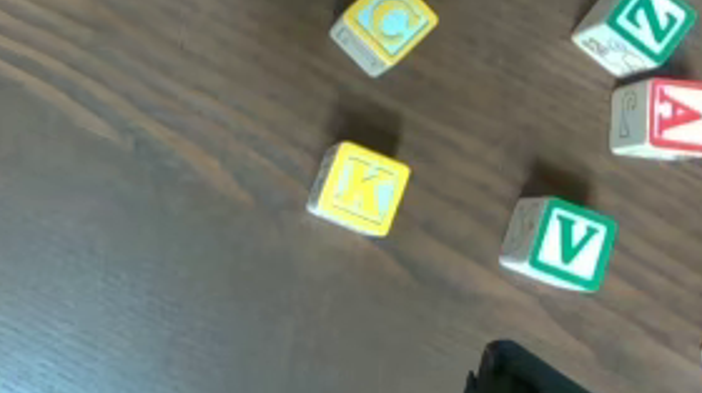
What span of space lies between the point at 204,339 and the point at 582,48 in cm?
21.3

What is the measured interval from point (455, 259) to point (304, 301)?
6.8cm

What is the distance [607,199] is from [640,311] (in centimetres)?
5.0

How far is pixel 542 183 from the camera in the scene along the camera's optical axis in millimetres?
384

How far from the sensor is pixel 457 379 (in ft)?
1.222

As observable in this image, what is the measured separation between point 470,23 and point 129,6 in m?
0.154

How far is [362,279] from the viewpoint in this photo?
0.365 meters

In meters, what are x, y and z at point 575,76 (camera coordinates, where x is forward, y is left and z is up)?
(0.390, -0.099, 0.055)

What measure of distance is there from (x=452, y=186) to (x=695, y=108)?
10.2 cm

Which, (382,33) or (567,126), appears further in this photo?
(567,126)

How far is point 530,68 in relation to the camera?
0.386 m

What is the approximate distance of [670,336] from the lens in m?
0.394

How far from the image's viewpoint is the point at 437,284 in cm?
37.2

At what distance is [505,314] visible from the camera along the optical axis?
37.8 cm

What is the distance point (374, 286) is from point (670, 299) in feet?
0.426

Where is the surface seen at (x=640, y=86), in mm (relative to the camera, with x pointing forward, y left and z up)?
(372, -120, 48)

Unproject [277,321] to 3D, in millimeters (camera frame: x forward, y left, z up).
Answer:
(357, 33, -53)

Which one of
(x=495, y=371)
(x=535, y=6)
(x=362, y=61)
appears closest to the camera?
(x=495, y=371)

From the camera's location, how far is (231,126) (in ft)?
1.166

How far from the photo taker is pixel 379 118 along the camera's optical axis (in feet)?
1.213

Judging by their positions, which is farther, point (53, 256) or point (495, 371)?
point (53, 256)

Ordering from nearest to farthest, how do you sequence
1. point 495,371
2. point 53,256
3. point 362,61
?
point 495,371
point 53,256
point 362,61

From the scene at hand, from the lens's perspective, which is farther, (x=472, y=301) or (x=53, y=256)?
(x=472, y=301)
